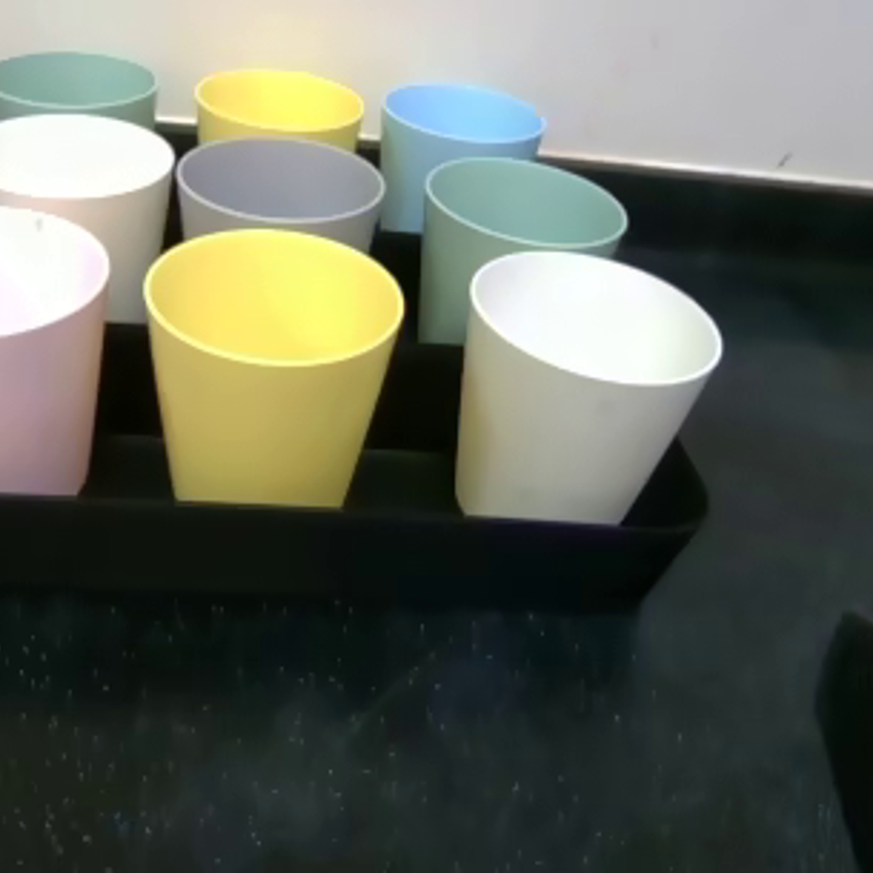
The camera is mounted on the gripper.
A gripper closing on the yellow cup at pixel x=273, y=301 needs an opening of about 2.6 in.
Judging by eye, the pale green cup at pixel x=513, y=204 is 15.4 in from the camera.
